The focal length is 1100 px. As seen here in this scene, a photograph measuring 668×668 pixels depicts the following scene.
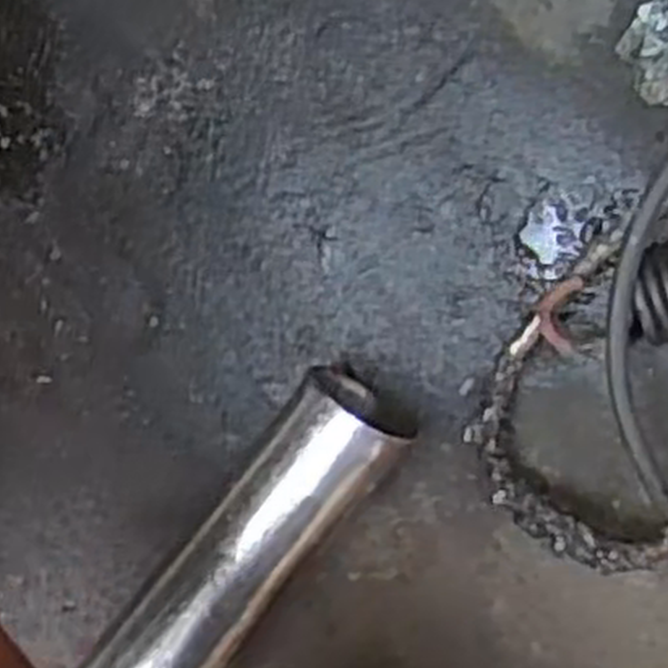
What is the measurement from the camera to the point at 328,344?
0.33 meters

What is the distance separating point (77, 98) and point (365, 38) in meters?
0.09

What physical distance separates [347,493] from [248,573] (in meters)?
0.03

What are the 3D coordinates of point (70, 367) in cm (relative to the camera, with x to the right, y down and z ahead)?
(-8.0, 1.0, 34.9)

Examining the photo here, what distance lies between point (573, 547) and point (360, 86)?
144mm

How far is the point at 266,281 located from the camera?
332 mm

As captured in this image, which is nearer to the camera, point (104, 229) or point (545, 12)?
point (545, 12)

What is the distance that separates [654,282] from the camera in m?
0.28

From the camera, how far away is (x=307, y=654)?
337 mm

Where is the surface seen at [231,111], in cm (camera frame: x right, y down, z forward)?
(-3.1, -6.7, 33.2)

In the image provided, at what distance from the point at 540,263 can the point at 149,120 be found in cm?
12.6

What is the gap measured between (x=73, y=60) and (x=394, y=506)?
0.17 metres

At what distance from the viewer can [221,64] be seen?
332mm

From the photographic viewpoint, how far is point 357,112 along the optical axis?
0.32 meters

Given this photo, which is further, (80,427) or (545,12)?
(80,427)

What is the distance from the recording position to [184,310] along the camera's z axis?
0.34 meters

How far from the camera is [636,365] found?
12.14 inches

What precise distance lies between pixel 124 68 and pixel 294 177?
0.06 metres

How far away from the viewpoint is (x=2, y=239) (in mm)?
351

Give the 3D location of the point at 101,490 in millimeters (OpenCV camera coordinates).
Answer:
(-70, 47, 350)
